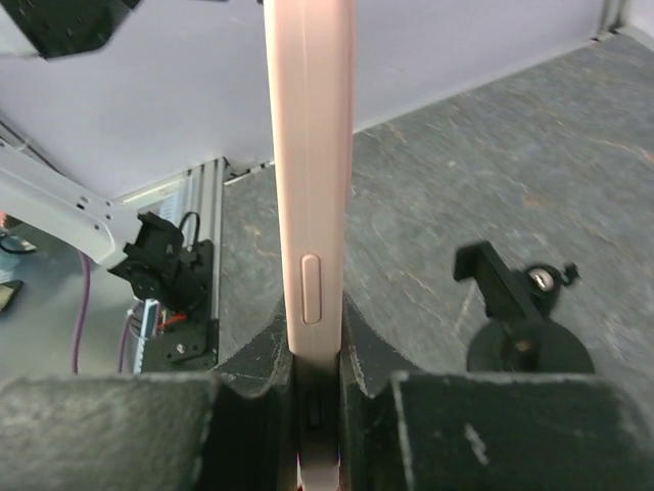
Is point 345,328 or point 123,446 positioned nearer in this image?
point 123,446

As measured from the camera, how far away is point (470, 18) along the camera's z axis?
647 millimetres

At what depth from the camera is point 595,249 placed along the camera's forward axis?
0.44 m

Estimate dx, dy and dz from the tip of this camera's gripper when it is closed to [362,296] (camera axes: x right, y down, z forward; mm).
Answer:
(48, 42, 352)

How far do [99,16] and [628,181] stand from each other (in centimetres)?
55.3

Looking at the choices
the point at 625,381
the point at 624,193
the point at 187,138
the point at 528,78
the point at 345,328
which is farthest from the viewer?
the point at 187,138

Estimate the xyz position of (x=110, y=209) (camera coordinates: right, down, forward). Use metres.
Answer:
(-0.248, -0.043, 0.459)

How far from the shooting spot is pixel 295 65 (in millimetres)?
59

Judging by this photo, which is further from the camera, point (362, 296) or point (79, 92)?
point (79, 92)

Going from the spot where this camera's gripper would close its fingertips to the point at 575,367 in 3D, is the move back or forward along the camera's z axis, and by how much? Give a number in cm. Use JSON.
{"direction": "forward", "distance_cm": 21.7}

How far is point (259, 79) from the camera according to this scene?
26.70 inches

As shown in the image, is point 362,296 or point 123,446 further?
point 362,296

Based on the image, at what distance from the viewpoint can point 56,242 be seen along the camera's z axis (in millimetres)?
762

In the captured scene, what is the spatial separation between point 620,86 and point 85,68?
0.80 m

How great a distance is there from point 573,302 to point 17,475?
1.566 feet

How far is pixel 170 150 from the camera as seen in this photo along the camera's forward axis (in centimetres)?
76.2

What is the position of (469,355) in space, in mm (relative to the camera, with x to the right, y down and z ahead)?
(148, 112, 408)

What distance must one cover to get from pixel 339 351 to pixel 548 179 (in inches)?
20.28

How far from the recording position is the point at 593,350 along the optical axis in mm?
381

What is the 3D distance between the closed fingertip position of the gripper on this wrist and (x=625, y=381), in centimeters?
36.0

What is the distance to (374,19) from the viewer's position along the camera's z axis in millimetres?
630

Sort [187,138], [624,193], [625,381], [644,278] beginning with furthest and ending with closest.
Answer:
1. [187,138]
2. [624,193]
3. [644,278]
4. [625,381]

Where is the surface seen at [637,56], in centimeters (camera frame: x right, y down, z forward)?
(45.6, -27.7, 58.0)

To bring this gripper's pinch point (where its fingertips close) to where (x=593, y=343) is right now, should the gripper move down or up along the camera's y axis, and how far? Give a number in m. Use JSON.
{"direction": "down", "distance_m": 0.073}

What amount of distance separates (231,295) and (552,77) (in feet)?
1.94

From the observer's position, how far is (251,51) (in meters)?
0.64

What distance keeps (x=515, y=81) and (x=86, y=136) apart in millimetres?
744
